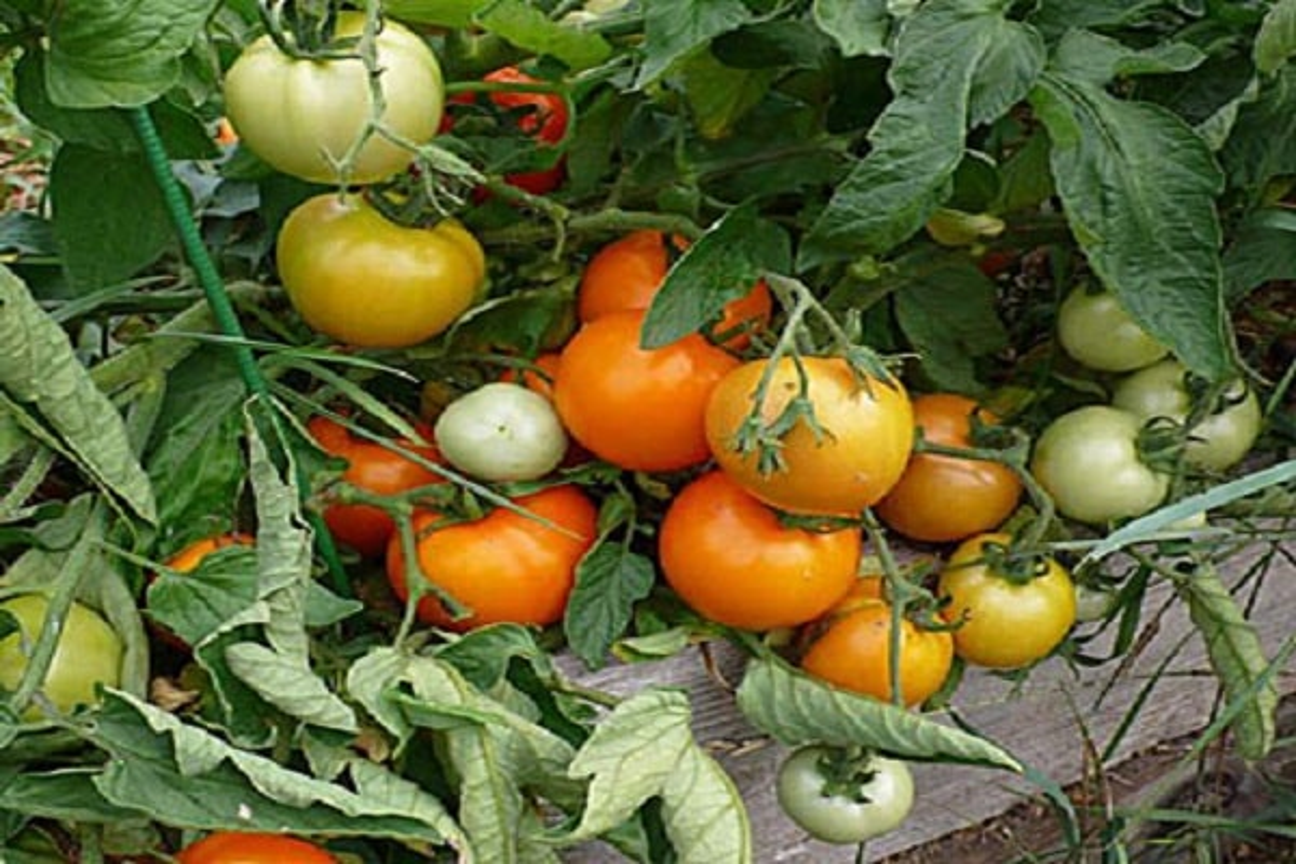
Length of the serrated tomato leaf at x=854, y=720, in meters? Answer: 0.099m
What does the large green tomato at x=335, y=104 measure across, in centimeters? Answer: 6.9cm
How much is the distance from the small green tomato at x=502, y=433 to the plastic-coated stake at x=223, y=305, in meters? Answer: 0.108m
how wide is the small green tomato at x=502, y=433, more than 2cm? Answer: Yes
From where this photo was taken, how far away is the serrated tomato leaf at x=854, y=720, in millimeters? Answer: 839mm
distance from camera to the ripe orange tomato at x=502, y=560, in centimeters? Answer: 88.7cm
